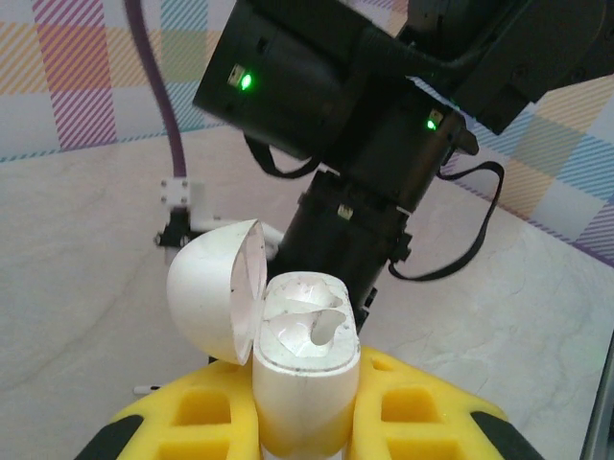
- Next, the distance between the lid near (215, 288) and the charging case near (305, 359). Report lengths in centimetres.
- approximately 1.9 centimetres
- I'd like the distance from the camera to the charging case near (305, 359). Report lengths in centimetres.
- approximately 6.3 centimetres
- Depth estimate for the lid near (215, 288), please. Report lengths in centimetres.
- approximately 6.4 centimetres
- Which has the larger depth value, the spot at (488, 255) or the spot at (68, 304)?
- the spot at (488, 255)
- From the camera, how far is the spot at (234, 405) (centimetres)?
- approximately 6.5 centimetres
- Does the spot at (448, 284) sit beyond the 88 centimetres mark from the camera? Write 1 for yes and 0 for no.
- 0
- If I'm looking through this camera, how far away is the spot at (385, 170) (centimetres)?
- approximately 17.7 centimetres
